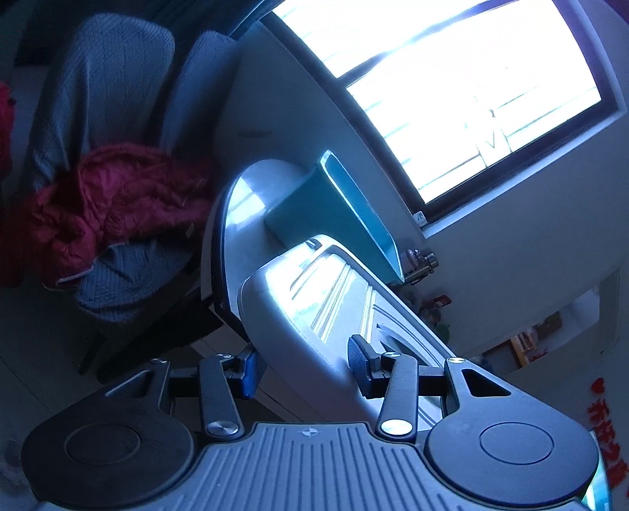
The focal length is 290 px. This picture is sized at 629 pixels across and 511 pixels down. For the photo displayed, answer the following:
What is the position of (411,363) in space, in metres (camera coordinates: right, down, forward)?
(0.034, 0.032, 0.096)

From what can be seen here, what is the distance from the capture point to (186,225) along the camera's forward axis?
0.807 meters

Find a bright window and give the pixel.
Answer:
(451, 79)

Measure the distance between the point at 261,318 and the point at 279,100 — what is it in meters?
1.118

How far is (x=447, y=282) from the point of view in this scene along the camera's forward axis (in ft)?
4.143

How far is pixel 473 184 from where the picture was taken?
116.7cm

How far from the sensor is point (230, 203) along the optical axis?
562mm

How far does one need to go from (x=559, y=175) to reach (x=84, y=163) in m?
1.714

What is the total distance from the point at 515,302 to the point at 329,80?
1.370 metres

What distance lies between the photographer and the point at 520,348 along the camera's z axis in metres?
2.614

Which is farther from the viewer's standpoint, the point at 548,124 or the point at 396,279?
the point at 548,124

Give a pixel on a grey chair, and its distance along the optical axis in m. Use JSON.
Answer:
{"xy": [110, 98], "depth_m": 0.483}

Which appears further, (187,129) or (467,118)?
(467,118)

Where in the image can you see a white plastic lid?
(314, 298)

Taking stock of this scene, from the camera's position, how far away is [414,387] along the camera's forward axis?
0.079m

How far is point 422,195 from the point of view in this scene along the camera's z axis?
127.5cm

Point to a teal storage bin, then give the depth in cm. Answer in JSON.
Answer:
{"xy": [337, 212], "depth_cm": 57.2}

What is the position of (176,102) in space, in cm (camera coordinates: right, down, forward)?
(-41.0, -50.2, 70.6)

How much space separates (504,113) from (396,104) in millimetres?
540

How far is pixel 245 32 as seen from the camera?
83.9 centimetres

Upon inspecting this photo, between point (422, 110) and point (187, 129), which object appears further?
point (422, 110)

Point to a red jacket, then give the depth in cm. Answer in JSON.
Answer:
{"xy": [105, 196], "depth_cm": 56.6}
